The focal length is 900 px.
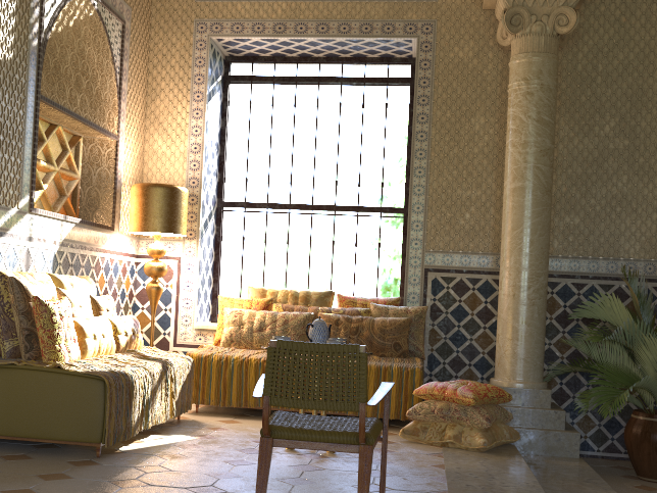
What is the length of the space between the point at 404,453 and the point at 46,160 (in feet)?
16.5

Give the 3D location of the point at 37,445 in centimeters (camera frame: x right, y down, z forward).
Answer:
(-266, 181, 804)

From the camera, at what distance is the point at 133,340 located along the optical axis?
9.73m

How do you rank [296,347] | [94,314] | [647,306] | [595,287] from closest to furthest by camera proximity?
[296,347] < [94,314] < [647,306] < [595,287]

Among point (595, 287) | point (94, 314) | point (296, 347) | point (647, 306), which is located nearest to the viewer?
point (296, 347)

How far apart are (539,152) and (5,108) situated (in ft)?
20.1

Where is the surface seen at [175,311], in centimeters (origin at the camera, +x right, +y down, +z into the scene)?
(-209, 89, 1225)

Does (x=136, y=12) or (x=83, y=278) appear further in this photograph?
(x=136, y=12)

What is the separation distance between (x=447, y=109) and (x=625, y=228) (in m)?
2.73

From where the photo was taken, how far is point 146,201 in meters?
11.2

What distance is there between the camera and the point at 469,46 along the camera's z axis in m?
12.1

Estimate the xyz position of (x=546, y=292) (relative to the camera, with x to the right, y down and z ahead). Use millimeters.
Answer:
(2613, 558, 11017)

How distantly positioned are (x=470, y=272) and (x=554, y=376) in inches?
68.0

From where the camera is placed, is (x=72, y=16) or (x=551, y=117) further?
(x=551, y=117)

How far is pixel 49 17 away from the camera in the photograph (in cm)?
922

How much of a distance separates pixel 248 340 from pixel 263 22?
14.2ft

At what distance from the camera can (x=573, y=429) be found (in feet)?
35.0

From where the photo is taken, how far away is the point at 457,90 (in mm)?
12050

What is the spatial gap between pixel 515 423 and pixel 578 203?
3043 mm

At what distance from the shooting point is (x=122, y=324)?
9572 mm

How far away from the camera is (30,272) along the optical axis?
894 cm

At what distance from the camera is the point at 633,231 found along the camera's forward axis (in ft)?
38.4

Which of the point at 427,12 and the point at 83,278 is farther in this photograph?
the point at 427,12
